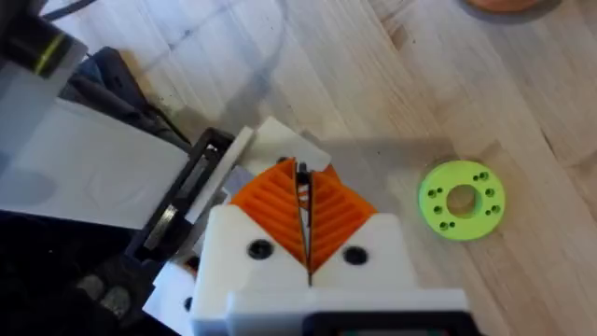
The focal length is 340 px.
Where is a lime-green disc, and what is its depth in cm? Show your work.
Location: (462, 200)
Edge pixels: (419, 200), (505, 200)
Size in pixels = 505 - 419 = 86 px
True size: about 9.0 cm
Depth = focal length * true size / size in pixels = 340 * 9.0 / 86 = 35.6 cm
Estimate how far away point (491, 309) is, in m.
0.396
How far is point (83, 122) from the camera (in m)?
0.156
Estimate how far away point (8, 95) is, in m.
0.125
